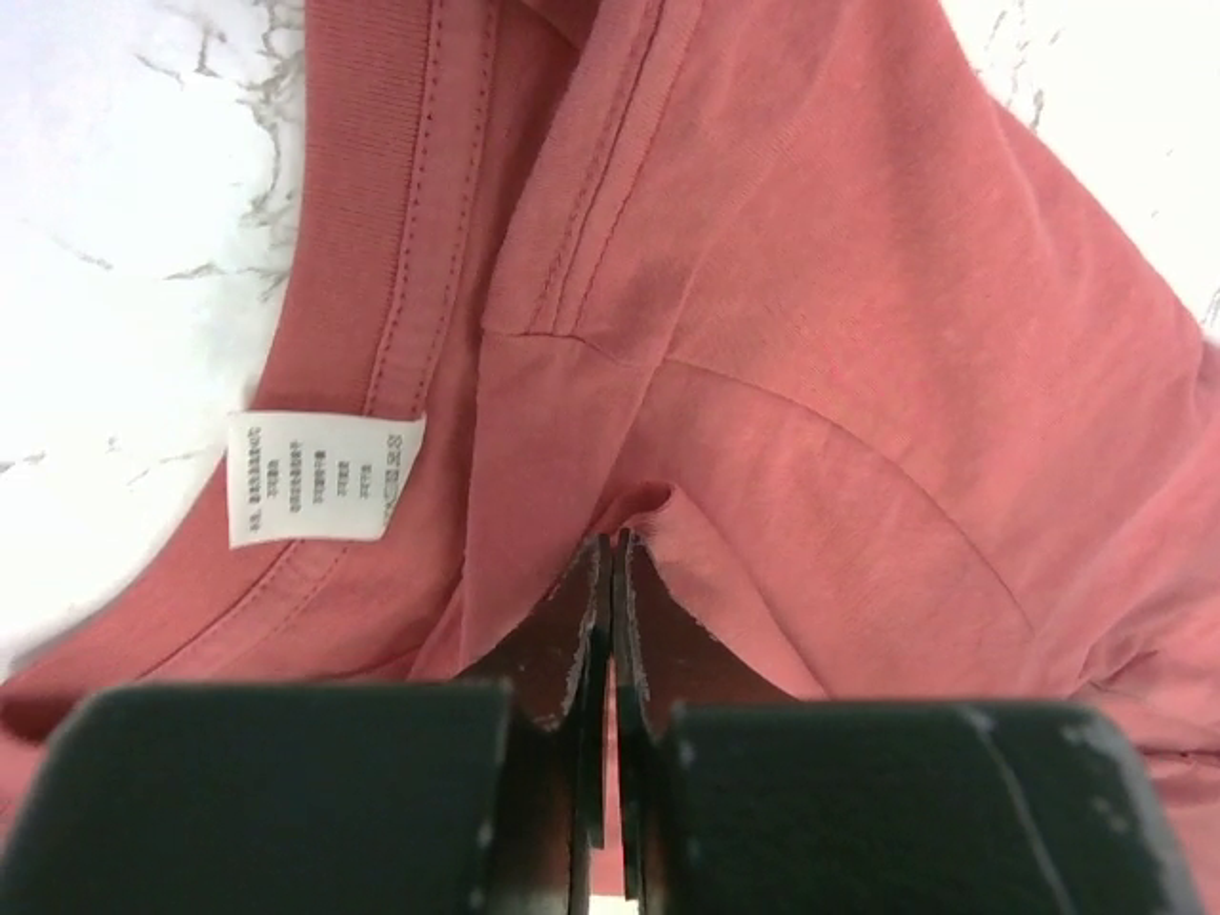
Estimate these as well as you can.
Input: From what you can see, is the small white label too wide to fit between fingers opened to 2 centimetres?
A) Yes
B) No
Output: A)
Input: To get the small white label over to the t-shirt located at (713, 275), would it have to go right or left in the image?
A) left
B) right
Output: B)
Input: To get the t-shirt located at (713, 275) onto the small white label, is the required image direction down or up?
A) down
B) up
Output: A)
